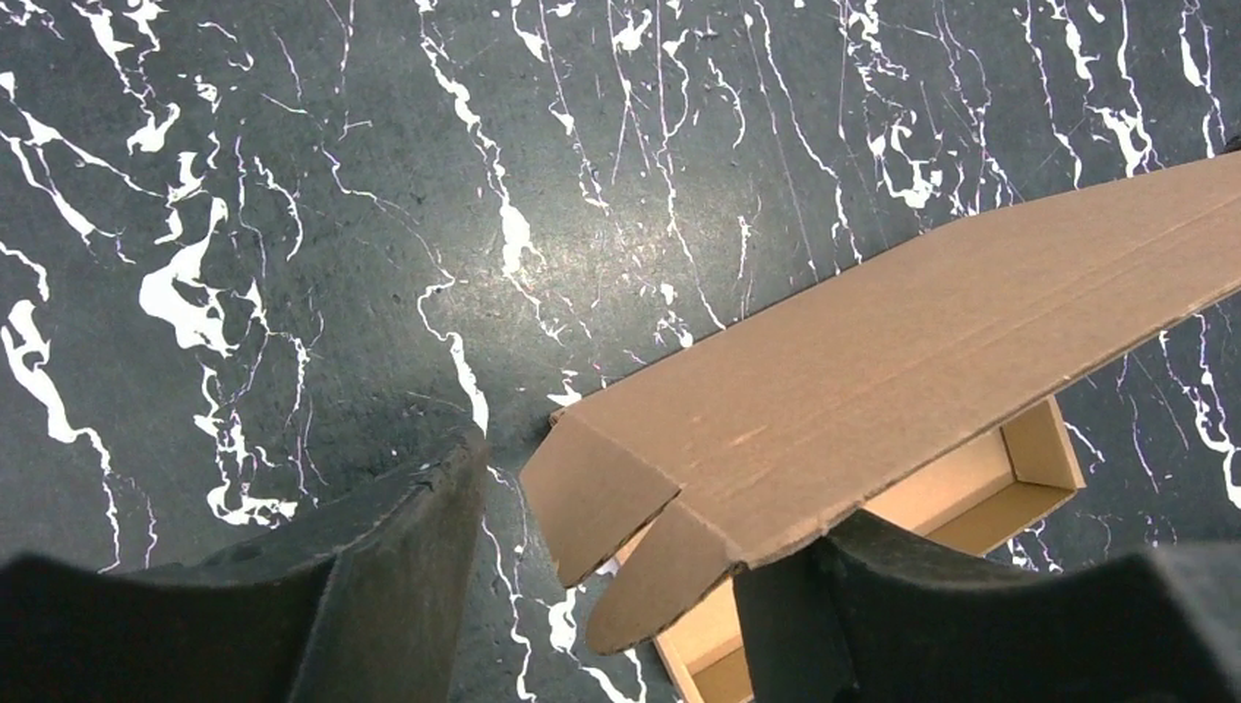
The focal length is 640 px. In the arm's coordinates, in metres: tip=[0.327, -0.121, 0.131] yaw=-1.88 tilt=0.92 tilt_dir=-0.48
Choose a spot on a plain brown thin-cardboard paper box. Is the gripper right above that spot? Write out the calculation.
Plain brown thin-cardboard paper box: at (742, 443)
Spot straight below the gripper: (541, 405)
Error right in the picture ≈ 0.023 m
Error up in the picture ≈ 0.001 m
Picture right, in the arm's axes = (cos(yaw), sin(yaw)) = (cos(-1.88), sin(-1.88)) = (-0.304, -0.953)
Picture up, in the arm's axes = (-sin(yaw), cos(yaw)) = (0.953, -0.304)
Move = error right × picture right + error up × picture up = 0.023 × (-0.304, -0.953) + 0.001 × (0.953, -0.304) = (-0.006, -0.022) m
Target = tip + move = (0.327, -0.121) + (-0.006, -0.022) = (0.321, -0.143) m
Length of the move = √((-0.006)² + (-0.022)²) = 0.023 m
Lined up (within 0.02 m)? 0.023 ≥ 0.02, so no
